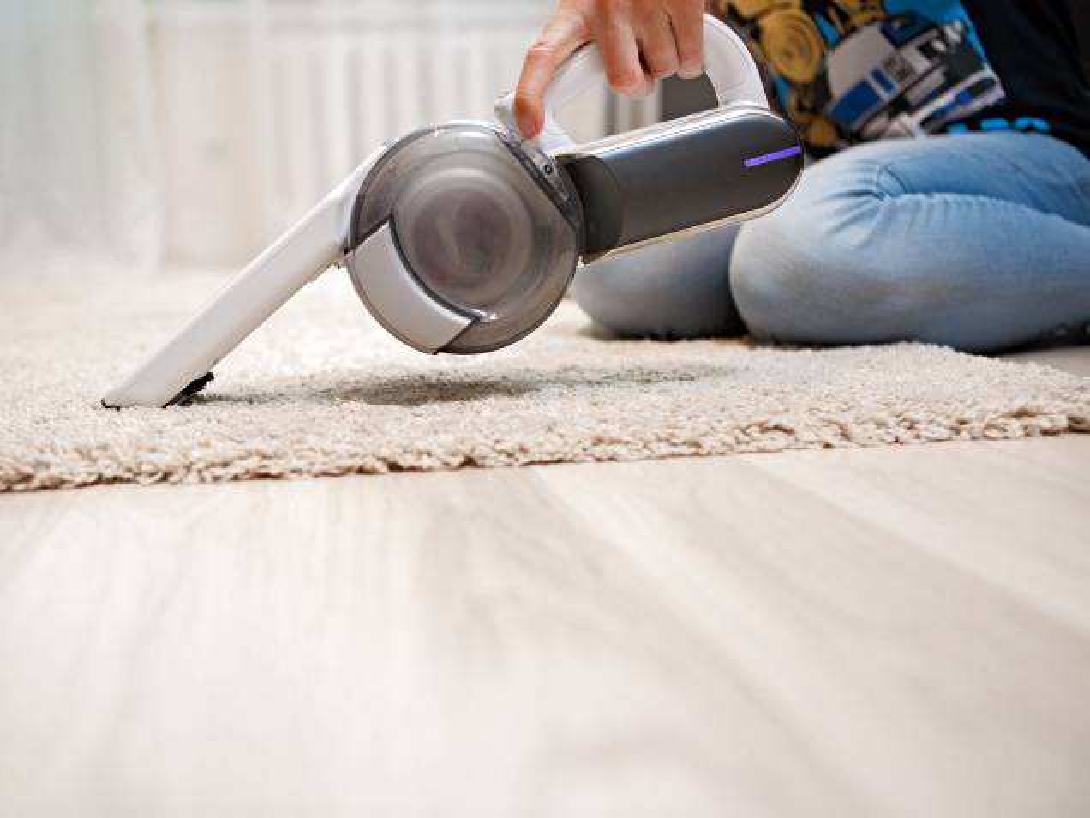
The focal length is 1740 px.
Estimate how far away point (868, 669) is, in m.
0.709
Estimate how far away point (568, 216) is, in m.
1.045
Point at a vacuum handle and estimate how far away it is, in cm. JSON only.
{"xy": [590, 72], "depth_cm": 106.9}
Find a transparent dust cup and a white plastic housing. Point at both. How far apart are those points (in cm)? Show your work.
Transparent dust cup: pixel (477, 227), depth ≈ 103.0 cm
White plastic housing: pixel (245, 300), depth ≈ 105.6 cm
Difference in the image plane ≈ 14.6 cm
Depth difference = 105.6 - 103.0 = 2.6 cm
Straight-line distance = sqrt(difference in the image plane^2 + depth difference^2) = sqrt(14.6^2 + 2.6^2) = 14.8 cm
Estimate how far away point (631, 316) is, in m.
1.487
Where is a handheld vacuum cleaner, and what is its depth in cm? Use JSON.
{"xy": [497, 218], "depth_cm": 102.8}
